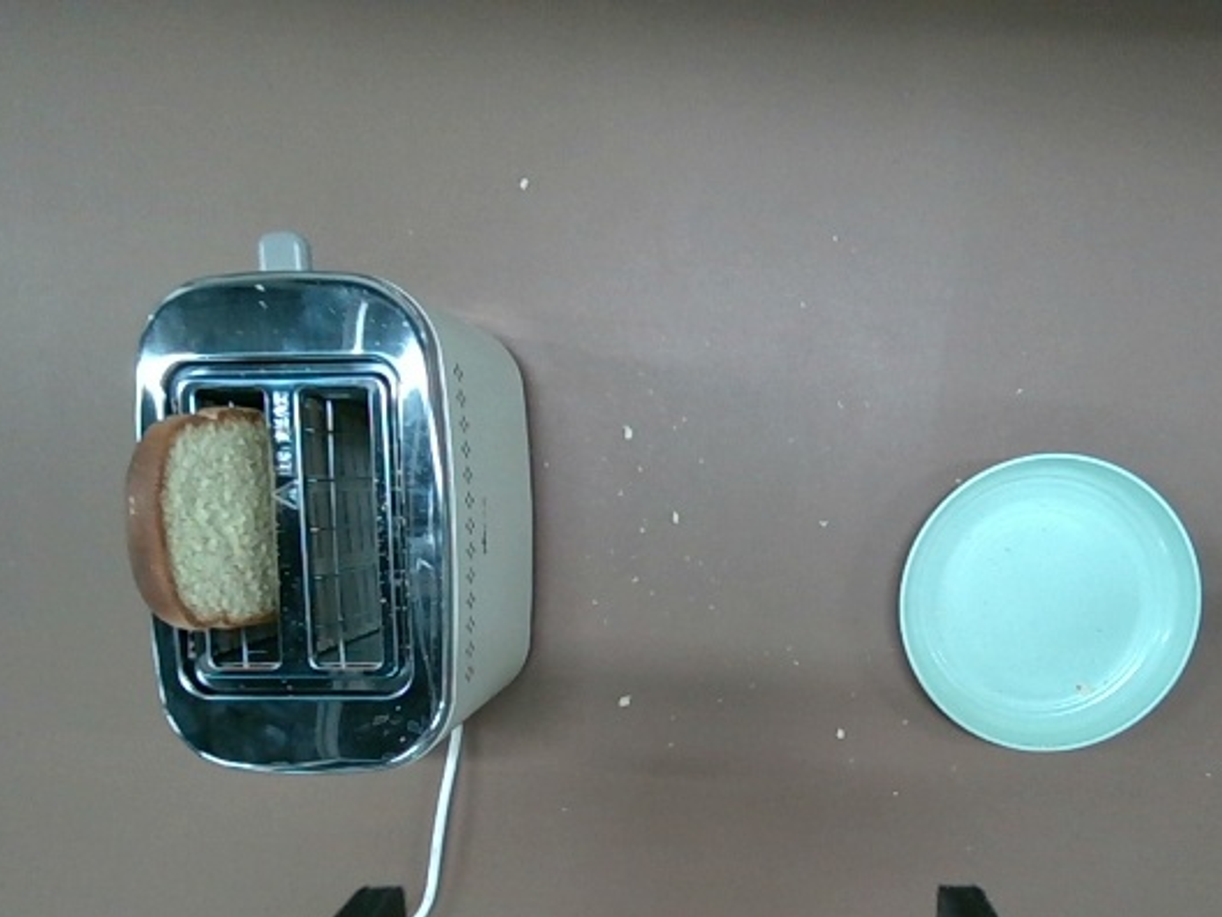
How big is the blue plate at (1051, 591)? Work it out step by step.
Physical size ≈ 19.7 cm
Edge pixels: (901, 602), (1200, 602)
Size in pixels = 1200 - 901 = 299 px
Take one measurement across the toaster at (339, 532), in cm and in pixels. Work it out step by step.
Physical size ≈ 24.1 cm
Edge pixels: (321, 271), (356, 768)
Size in pixels = √((356 - 321)² + (768 - 271)²) = 498 px
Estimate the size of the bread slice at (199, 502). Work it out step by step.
Physical size ≈ 9.9 cm
Edge pixels: (194, 414), (207, 629)
Size in pixels = √((207 - 194)² + (629 - 414)²) = 215 px
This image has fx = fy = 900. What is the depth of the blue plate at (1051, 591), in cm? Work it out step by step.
Depth = focal length × physical size / size in pixels = 900 × 19.7 / 299 = 59.3 cm
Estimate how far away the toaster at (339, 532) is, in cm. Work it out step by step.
Depth = focal length × physical size / size in pixels = 900 × 24.1 / 498 = 43.6 cm
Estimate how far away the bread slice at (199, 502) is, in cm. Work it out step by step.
Depth = focal length × physical size / size in pixels = 900 × 9.9 / 215 = 41.4 cm
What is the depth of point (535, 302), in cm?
59.6
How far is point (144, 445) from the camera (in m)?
0.392
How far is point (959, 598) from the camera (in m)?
0.599
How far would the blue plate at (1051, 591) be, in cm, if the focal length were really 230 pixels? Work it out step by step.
Depth = focal length × physical size / size in pixels = 230 × 19.7 / 299 = 15.2 cm
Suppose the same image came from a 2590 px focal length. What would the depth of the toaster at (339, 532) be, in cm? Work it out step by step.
Depth = focal length × physical size / size in pixels = 2590 × 24.1 / 498 = 125.3 cm
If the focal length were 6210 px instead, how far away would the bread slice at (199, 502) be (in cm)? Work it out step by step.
Depth = focal length × physical size / size in pixels = 6210 × 9.9 / 215 = 285.9 cm
